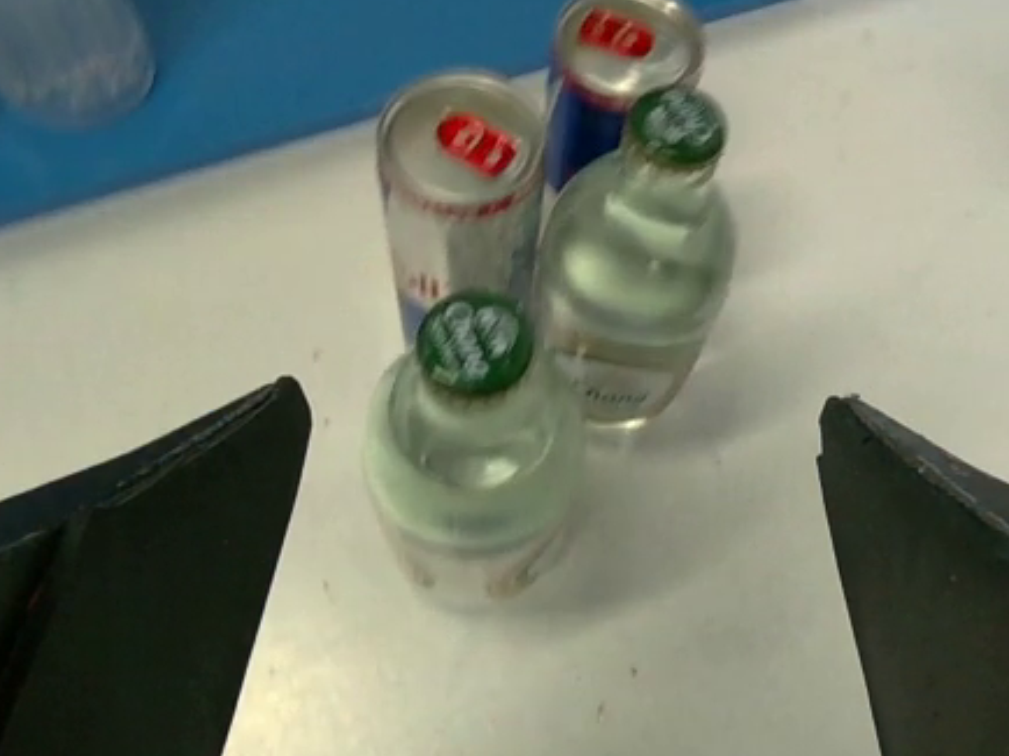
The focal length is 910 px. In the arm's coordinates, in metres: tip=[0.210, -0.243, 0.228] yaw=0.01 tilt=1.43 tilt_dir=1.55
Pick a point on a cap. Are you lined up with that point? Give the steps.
Cap: at (473, 345)
Going straight down, the gripper lands at: (488, 653)
Gap right in the picture ≈ -0.016 m
Gap up in the picture ≈ 0.036 m
Picture right, in the arm's axes = (cos(yaw), sin(yaw)) = (cos(0.01), sin(0.01)) = (1.000, 0.010)
Picture up, in the arm's axes = (-sin(yaw), cos(yaw)) = (-0.010, 1.000)
Move = gap right × picture right + gap up × picture up = -0.016 × (1.000, 0.010) + 0.036 × (-0.010, 1.000) = (-0.016, 0.036) m
Goal = tip + move = (0.210, -0.243) + (-0.016, 0.036) = (0.194, -0.207) m
Length of the move = √((-0.016)² + 0.036²) = 0.039 m
Lined up (within 0.02 m)? 0.039 ≥ 0.02, so no
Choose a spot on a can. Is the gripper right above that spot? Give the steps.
Can: at (456, 136)
Going straight down, the gripper lands at: (488, 653)
Gap right in the picture ≈ -0.026 m
Gap up in the picture ≈ 0.123 m
Picture right, in the arm's axes = (cos(yaw), sin(yaw)) = (cos(0.01), sin(0.01)) = (1.000, 0.010)
Picture up, in the arm's axes = (-sin(yaw), cos(yaw)) = (-0.010, 1.000)
Move = gap right × picture right + gap up × picture up = -0.026 × (1.000, 0.010) + 0.123 × (-0.010, 1.000) = (-0.027, 0.123) m
Goal = tip + move = (0.210, -0.243) + (-0.027, 0.123) = (0.183, -0.120) m
Length of the move = √((-0.027)² + 0.123²) = 0.126 m
Lined up (within 0.02 m)? 0.126 ≥ 0.02, so no
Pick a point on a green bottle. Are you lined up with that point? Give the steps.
Green bottle: at (473, 454)
Going straight down, the gripper lands at: (488, 653)
Gap right in the picture ≈ -0.013 m
Gap up in the picture ≈ 0.023 m
Picture right, in the arm's axes = (cos(yaw), sin(yaw)) = (cos(0.01), sin(0.01)) = (1.000, 0.010)
Picture up, in the arm's axes = (-sin(yaw), cos(yaw)) = (-0.010, 1.000)
Move = gap right × picture right + gap up × picture up = -0.013 × (1.000, 0.010) + 0.023 × (-0.010, 1.000) = (-0.013, 0.023) m
Goal = tip + move = (0.210, -0.243) + (-0.013, 0.023) = (0.197, -0.220) m
Length of the move = √((-0.013)² + 0.023²) = 0.026 m
Lined up (within 0.02 m)? 0.026 ≥ 0.02, so no
